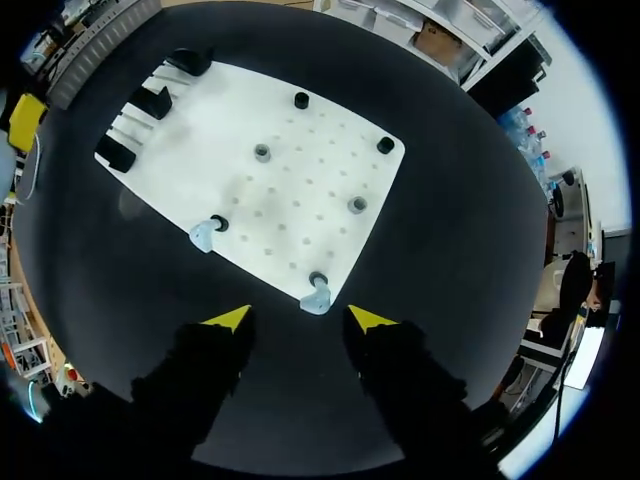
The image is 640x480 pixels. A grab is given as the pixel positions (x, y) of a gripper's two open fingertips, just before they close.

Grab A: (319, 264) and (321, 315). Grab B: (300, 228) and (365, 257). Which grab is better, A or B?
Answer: A

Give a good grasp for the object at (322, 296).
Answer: [[287, 278], [339, 296]]

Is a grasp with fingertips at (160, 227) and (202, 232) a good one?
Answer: No

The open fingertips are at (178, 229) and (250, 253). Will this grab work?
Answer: Yes

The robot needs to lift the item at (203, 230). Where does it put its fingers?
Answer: [[190, 227], [238, 238]]

